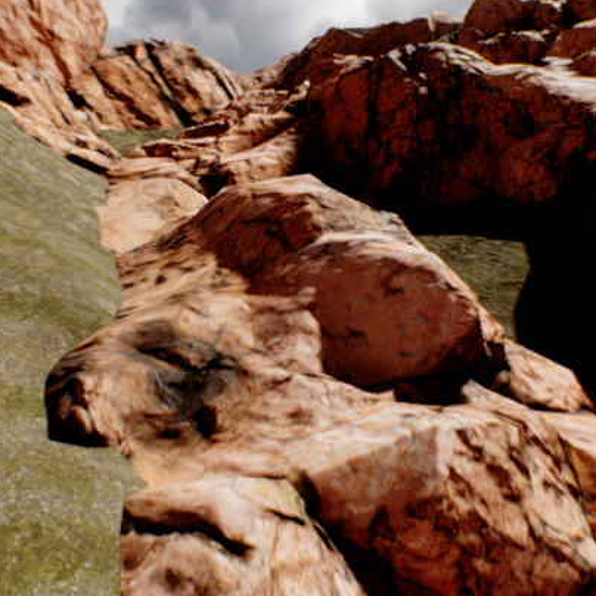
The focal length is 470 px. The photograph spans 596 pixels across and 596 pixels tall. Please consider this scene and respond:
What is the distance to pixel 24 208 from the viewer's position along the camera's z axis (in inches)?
599

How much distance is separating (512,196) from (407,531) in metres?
24.6

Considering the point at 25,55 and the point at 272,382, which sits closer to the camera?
the point at 272,382

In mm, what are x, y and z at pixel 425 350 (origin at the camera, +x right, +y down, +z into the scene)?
(2768, 1067, 10733)

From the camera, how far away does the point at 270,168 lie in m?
28.6

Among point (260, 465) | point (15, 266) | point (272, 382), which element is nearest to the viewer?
point (260, 465)

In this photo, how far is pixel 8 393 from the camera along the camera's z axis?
28.2 feet

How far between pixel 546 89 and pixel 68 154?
29007mm

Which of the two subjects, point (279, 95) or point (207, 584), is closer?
point (207, 584)

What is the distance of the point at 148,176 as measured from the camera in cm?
2715

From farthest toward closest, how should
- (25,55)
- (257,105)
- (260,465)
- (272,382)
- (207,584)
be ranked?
(257,105) > (25,55) > (272,382) > (260,465) > (207,584)

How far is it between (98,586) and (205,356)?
516 centimetres

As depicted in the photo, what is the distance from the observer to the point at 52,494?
24.2ft

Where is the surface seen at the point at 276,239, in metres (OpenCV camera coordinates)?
(-0.67, -1.82, 14.02)

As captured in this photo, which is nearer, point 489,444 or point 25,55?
point 489,444

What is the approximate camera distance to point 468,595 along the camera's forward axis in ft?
27.1

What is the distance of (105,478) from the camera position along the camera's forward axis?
27.3 ft

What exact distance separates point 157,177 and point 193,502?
915 inches

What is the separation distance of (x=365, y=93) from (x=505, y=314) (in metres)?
20.1

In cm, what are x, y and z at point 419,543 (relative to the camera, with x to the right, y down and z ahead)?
(189, 380, 811)

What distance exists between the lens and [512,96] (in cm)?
2948

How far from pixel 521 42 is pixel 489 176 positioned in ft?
111

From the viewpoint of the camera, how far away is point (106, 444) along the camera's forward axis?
9.10 metres
